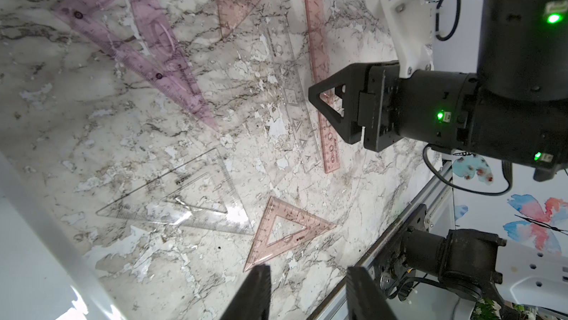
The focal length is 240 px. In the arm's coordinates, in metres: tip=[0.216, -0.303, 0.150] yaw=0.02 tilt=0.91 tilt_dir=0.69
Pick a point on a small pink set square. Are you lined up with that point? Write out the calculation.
Small pink set square: pixel (287, 230)
Where the gripper would land if lowered straight down: (186, 214)
Offset right in the picture: about 0.105 m
Offset up in the picture: about -0.033 m
Picture right, in the arm's axes = (cos(yaw), sin(yaw)) = (cos(0.02), sin(0.02)) = (1.000, 0.020)
Picture up, in the arm's axes = (-sin(yaw), cos(yaw)) = (-0.020, 1.000)
Move = offset right * picture right + offset up * picture up = 0.105 * (1.000, 0.020) + (-0.033) * (-0.020, 1.000) = (0.106, -0.031) m
Goal = tip + move = (0.216, -0.303) + (0.106, -0.031) = (0.322, -0.334) m
Length of the move = sqrt(0.106^2 + (-0.031)^2) = 0.110 m
Lined up (within 0.02 m)? 0.110 >= 0.02, so no
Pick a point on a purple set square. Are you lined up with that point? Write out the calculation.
Purple set square: pixel (136, 38)
Where the gripper would land if lowered straight down: (186, 214)
Offset right in the picture: about -0.038 m
Offset up in the picture: about 0.122 m
Picture right, in the arm's axes = (cos(yaw), sin(yaw)) = (cos(0.02), sin(0.02)) = (1.000, 0.020)
Picture up, in the arm's axes = (-sin(yaw), cos(yaw)) = (-0.020, 1.000)
Move = offset right * picture right + offset up * picture up = -0.038 * (1.000, 0.020) + 0.122 * (-0.020, 1.000) = (-0.040, 0.121) m
Goal = tip + move = (0.216, -0.303) + (-0.040, 0.121) = (0.176, -0.182) m
Length of the move = sqrt((-0.040)^2 + 0.121^2) = 0.127 m
Lined up (within 0.02 m)? 0.127 >= 0.02, so no
